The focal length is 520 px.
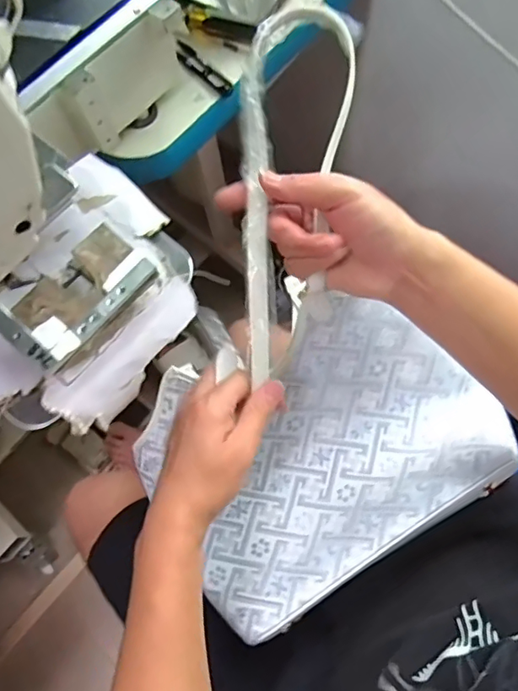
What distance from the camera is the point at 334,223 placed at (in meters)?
0.392

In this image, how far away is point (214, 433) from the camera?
0.398 m

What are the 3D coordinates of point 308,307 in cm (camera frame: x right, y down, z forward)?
(4.3, -3.3, 45.8)

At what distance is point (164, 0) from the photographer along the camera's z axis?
0.481m

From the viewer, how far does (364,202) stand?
37.6 centimetres

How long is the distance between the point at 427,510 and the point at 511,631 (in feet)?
0.383

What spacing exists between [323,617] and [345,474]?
0.133 metres

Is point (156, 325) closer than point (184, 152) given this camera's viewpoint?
Yes

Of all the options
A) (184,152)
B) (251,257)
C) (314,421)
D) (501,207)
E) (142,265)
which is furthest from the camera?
(501,207)

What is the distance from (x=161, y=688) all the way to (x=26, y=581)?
0.902 metres

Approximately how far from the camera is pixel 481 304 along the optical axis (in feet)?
1.227

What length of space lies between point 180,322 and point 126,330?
0.038 meters

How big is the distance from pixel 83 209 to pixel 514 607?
1.345ft

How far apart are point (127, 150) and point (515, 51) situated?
46.0 cm

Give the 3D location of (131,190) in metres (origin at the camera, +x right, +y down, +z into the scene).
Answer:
(-0.101, -0.122, 0.414)

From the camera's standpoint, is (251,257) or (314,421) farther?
(314,421)

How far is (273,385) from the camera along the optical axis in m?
0.427

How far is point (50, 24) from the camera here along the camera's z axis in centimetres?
46.3

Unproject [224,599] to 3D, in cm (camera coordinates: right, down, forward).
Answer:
(-3.1, 22.8, 47.1)

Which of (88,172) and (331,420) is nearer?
(88,172)

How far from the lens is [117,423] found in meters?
1.153

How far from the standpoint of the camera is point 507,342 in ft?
1.216

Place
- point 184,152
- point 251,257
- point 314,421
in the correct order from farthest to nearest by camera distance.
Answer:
1. point 184,152
2. point 314,421
3. point 251,257
